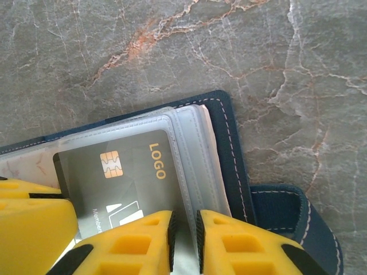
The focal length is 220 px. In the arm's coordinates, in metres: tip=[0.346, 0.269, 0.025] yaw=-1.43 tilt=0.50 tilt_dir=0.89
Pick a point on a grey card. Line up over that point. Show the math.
Grey card: pixel (120, 172)
Going straight down, the gripper lands at: (186, 219)
Offset right in the picture: about -0.028 m
Offset up in the picture: about 0.019 m
Picture right, in the arm's axes = (cos(yaw), sin(yaw)) = (cos(-1.43), sin(-1.43)) = (0.140, -0.990)
Picture up, in the arm's axes = (-sin(yaw), cos(yaw)) = (0.990, 0.140)
Move = offset right * picture right + offset up * picture up = -0.028 * (0.140, -0.990) + 0.019 * (0.990, 0.140) = (0.015, 0.030) m
New position = tip + move = (0.346, 0.269) + (0.015, 0.030) = (0.361, 0.299) m
Length of the move = sqrt(0.015^2 + 0.030^2) = 0.034 m
Already lined up (within 0.02 m)? 0.034 >= 0.02, so no
